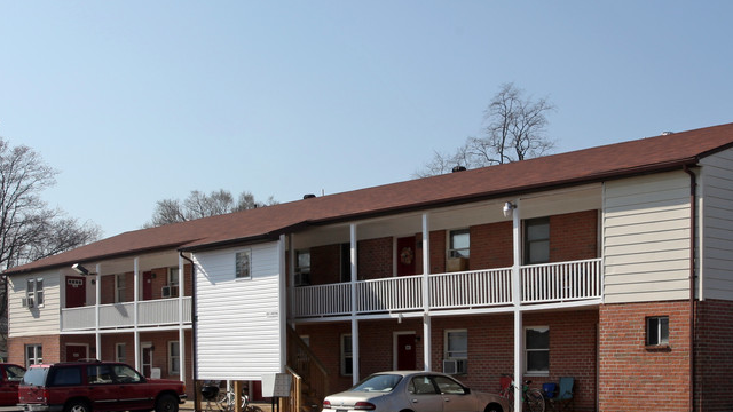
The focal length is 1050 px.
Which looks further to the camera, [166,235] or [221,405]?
[166,235]

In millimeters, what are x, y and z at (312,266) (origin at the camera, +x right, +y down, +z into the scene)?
(-1732, 1954, 34097)

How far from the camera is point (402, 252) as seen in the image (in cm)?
3055

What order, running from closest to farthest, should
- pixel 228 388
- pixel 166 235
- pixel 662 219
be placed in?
pixel 662 219 → pixel 228 388 → pixel 166 235

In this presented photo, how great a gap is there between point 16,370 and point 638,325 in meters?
24.2

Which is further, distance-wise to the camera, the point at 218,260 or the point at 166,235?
the point at 166,235

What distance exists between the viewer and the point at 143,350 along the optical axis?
135 ft

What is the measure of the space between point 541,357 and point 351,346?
8.59m

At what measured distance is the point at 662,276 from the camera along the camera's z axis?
20923mm

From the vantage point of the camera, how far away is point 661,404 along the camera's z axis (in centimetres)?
2045

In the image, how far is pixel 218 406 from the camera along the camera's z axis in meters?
32.0

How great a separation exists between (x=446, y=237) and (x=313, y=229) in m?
4.35

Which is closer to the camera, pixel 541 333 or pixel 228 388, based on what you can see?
pixel 541 333

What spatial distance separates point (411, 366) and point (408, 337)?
2.82 ft

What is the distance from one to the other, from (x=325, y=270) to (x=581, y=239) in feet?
34.9

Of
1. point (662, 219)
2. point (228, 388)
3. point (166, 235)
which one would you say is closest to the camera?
point (662, 219)

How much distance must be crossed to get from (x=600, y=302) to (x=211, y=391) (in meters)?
14.3

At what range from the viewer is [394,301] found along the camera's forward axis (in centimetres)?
2774

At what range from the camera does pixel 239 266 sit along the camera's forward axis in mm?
31080

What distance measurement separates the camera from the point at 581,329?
80.0 feet

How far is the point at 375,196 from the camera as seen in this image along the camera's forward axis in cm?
3345

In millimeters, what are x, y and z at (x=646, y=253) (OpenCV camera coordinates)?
(5806, 975, 21354)

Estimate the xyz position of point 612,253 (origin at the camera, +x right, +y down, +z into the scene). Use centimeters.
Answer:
(525, 101, 2208)
